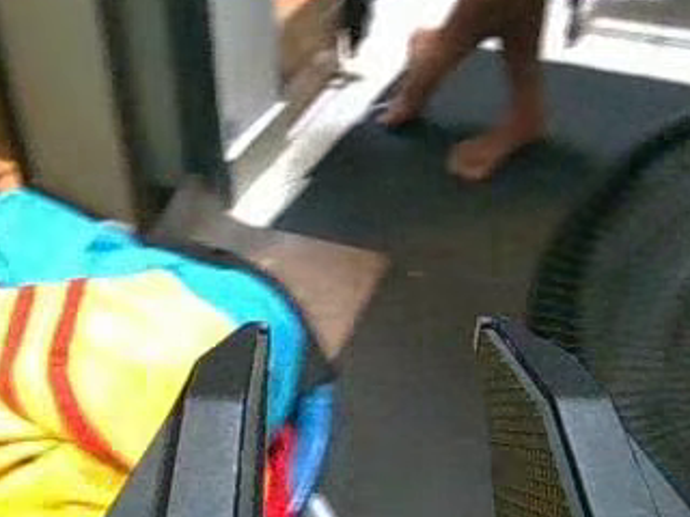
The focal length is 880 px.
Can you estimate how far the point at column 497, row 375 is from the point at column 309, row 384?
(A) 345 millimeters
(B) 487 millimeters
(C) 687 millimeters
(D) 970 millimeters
(A) 345 millimeters
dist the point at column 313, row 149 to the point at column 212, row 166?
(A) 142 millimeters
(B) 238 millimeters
(B) 238 millimeters
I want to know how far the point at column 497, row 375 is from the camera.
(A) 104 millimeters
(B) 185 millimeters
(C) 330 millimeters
(A) 104 millimeters
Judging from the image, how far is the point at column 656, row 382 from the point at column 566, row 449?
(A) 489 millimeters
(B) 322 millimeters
(A) 489 millimeters
